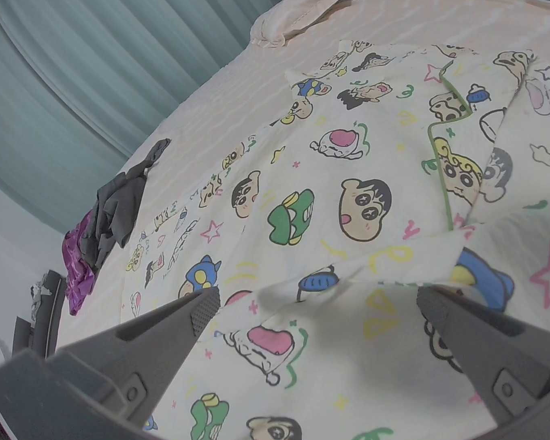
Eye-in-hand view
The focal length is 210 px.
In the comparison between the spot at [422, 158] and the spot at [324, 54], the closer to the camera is the spot at [422, 158].
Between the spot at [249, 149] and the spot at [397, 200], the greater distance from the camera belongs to the spot at [249, 149].
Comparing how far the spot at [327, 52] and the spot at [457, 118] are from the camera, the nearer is the spot at [457, 118].
